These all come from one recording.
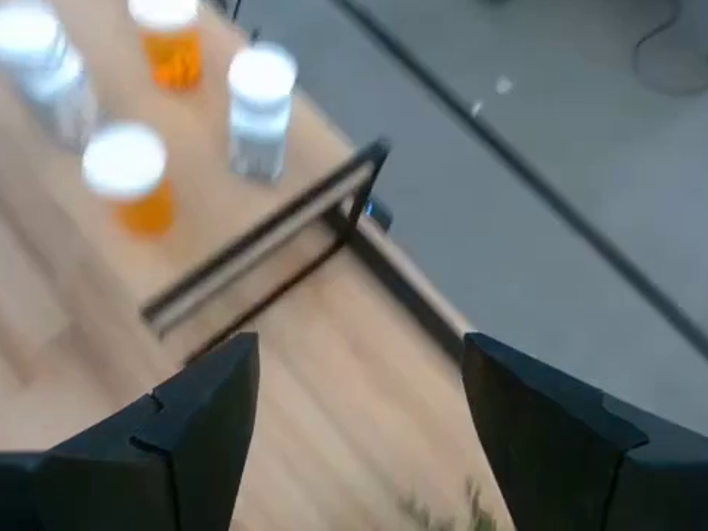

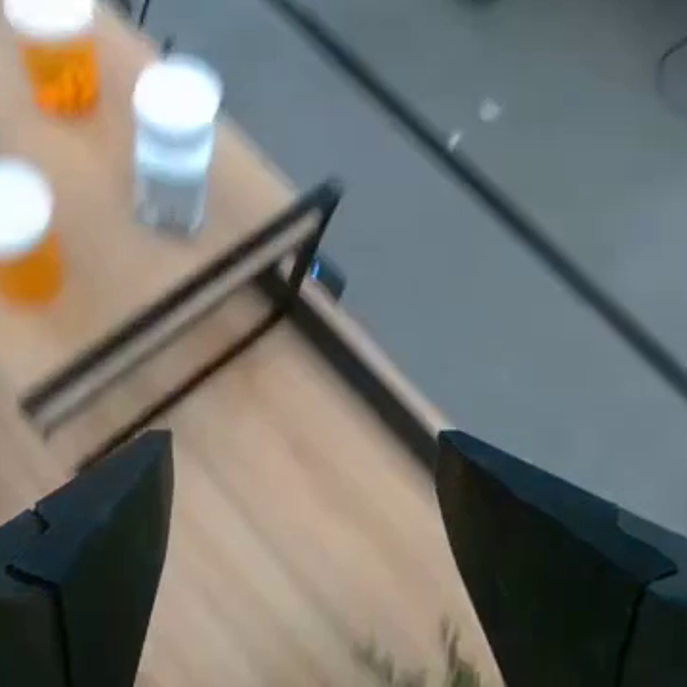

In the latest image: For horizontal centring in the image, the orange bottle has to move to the right.
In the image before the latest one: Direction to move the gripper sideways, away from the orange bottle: right.
